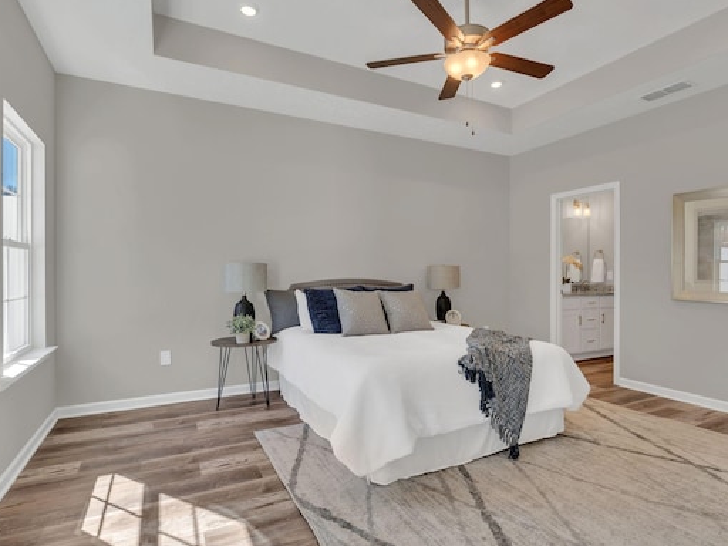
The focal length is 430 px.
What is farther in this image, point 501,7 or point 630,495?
point 501,7

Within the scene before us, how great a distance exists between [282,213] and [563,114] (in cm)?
300

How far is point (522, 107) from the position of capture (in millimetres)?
4654

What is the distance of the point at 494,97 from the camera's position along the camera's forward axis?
14.7 feet

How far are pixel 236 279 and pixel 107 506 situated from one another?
1920 mm

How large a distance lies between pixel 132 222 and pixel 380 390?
2767 mm

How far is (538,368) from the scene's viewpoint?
2780 mm

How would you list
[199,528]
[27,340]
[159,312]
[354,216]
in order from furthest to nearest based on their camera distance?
[354,216] → [159,312] → [27,340] → [199,528]

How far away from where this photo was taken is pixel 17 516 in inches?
85.5

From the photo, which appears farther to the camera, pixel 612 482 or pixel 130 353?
pixel 130 353

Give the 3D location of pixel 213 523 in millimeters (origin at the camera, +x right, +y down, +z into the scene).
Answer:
(-707, 1192, 2079)

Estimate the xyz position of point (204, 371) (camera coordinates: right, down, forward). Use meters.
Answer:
(-1.46, 0.91, 4.04)

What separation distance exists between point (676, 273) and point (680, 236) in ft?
1.13

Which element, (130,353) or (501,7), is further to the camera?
(130,353)

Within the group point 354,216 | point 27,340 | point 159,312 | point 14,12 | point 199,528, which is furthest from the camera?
point 354,216

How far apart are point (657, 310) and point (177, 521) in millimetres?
4306

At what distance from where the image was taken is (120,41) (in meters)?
3.10

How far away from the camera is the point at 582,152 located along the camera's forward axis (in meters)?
4.71

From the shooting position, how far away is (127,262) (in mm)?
3776

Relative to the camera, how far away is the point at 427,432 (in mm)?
2348

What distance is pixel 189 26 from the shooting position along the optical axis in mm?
3321

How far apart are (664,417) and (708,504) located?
1479 mm

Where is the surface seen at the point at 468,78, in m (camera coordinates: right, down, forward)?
(0.69, -1.27, 2.75)
